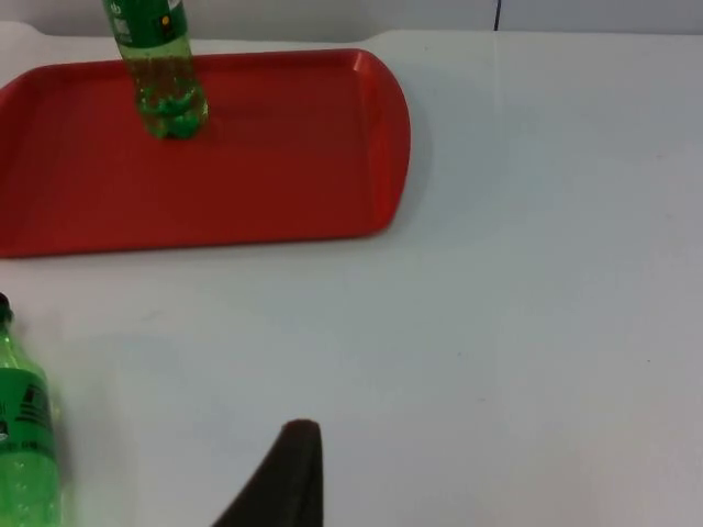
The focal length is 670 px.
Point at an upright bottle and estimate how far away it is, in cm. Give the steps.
Location: (155, 66)
Opposite edges: (129, 73), (192, 58)
Size in the image = sqrt((192 - 129)^2 + (73 - 58)^2) = 65 px
Actual size ≈ 5.4 cm
Depth = focal length * actual size / size in the image = 670 * 5.4 / 65 = 55.7 cm
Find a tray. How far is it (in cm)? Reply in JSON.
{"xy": [275, 165], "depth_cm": 58.9}
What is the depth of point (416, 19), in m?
0.716
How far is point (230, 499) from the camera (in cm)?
40.1
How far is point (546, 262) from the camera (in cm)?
51.0
